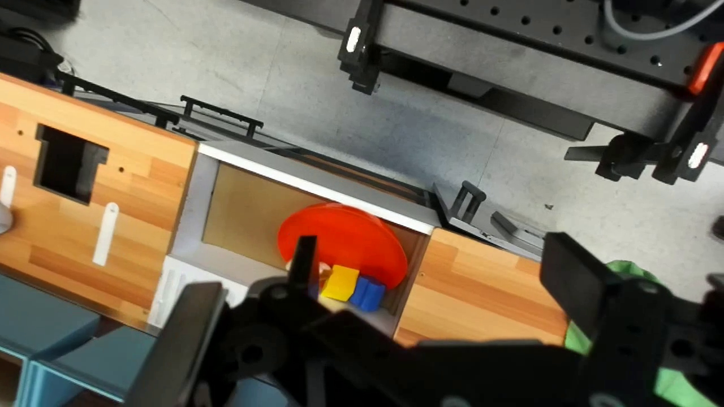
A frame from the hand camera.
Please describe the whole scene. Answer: A robot gripper's dark parts hang over a wooden work surface with an open compartment holding a round red object and small yellow and blue pieces. Black and grey metal equipment stands on a pale floor at the top, with something green on the right and blue-grey bins at the lower left.
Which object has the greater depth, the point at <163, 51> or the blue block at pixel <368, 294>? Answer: The point at <163, 51>.
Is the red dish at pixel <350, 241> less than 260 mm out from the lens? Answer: Nope.
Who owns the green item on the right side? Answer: Can't tell from the photo.
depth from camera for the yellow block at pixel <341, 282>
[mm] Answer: 617 mm.
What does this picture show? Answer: It shows a view from above of a wooden counter with an open compartment containing colourful items, partly covered by a black robot gripper.
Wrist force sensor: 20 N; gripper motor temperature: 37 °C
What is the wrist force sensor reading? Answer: The wrist force sensor reads 20 N.
